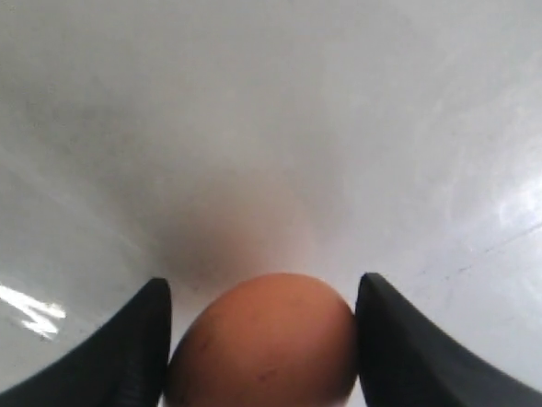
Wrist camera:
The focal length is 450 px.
which of the spot at pixel column 149, row 233 and the spot at pixel column 108, row 399 does the camera see from farther away
Answer: The spot at pixel column 149, row 233.
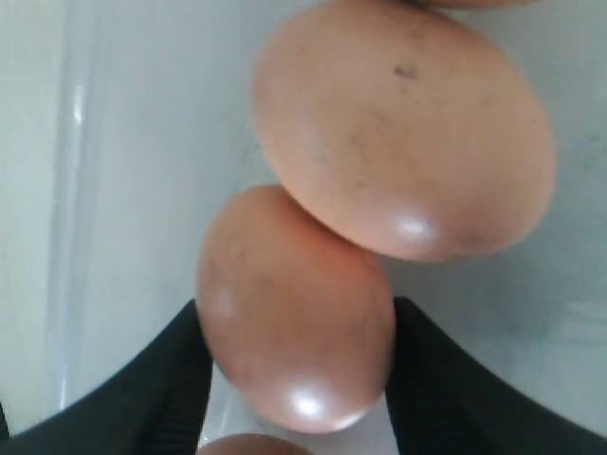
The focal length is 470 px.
which of the spot at pixel column 34, row 41 and the spot at pixel column 474, row 435 does the camera see from farther away
Answer: The spot at pixel column 34, row 41.
